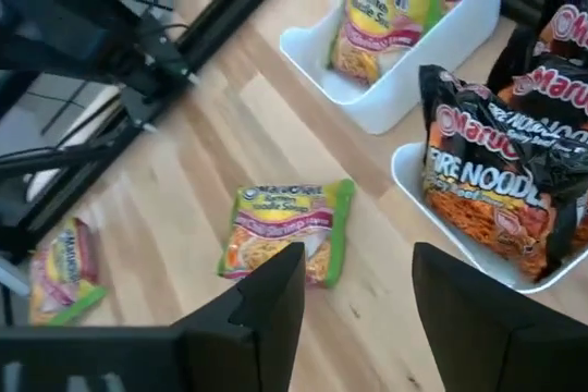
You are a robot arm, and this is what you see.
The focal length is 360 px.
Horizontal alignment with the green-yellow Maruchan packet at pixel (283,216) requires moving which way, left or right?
The answer is left.
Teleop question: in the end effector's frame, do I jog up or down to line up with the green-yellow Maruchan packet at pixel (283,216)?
You'd move down.
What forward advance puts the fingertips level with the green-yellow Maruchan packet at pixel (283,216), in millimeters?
About 239 mm, forward only.
